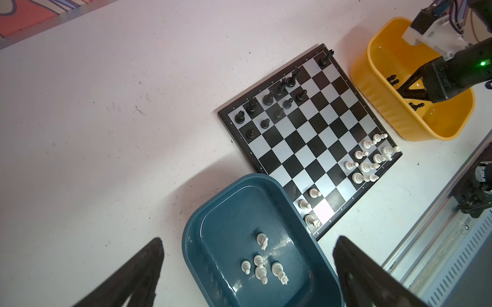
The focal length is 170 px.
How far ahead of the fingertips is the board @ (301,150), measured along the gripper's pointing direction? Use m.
0.234

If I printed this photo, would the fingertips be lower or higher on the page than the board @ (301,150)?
lower

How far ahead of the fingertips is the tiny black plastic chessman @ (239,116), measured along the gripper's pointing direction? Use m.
0.236

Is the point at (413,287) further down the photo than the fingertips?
yes

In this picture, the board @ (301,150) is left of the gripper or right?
right

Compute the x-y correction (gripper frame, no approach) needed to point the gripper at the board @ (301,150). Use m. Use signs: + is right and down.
(0.109, 0.061)

